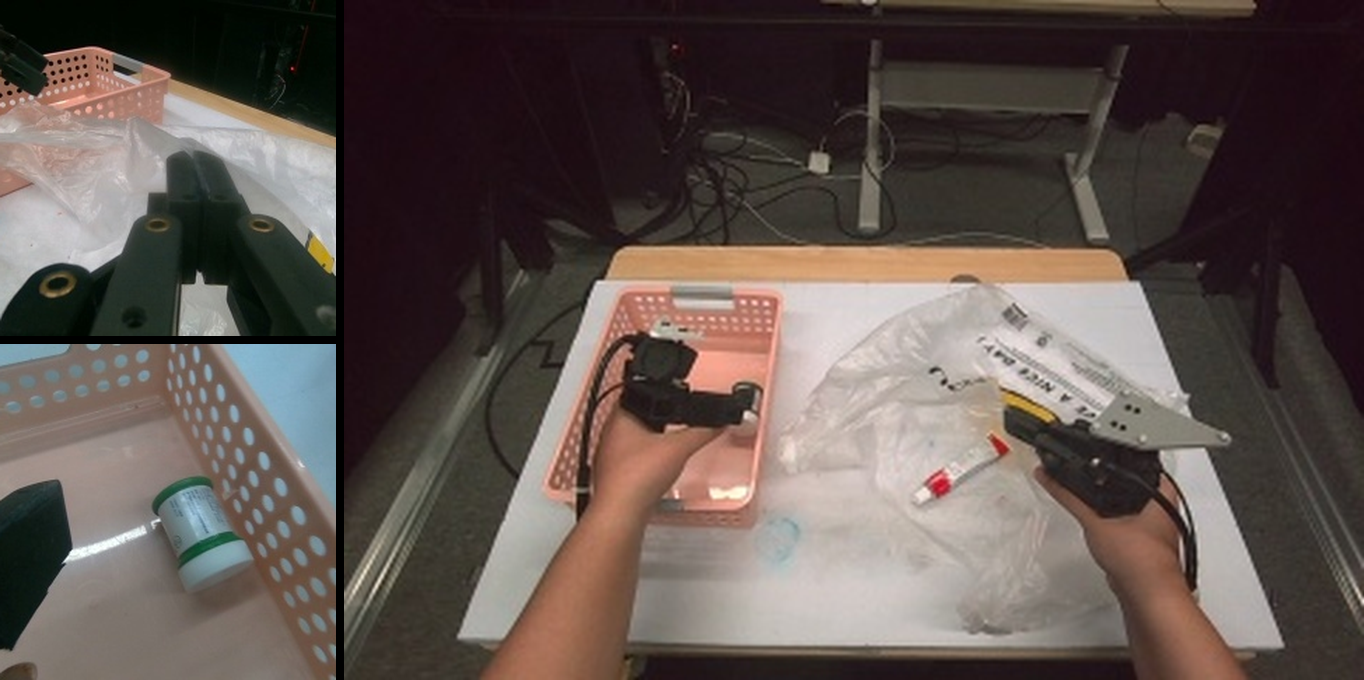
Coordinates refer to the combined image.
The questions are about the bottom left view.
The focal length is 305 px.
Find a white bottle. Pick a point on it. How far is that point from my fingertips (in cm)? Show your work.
Where the fingertips would meet: at (207, 499), depth ≈ 10.8 cm
White bottle: at (202, 532), depth ≈ 15.7 cm
Forward = object depth - fingertip depth = 15.7 - 10.8 = 4.9 cm
Right of the fingertips ≈ 0.0 cm
Down from the fingertips ≈ 1.5 cm
Straight-line distance = √(forward² + right² + down²) = √(4.9² + 0.0² + 1.5²) = 5.1 cm
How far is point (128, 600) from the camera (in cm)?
17.5
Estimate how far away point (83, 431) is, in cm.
21.7
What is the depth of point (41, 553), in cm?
7.5
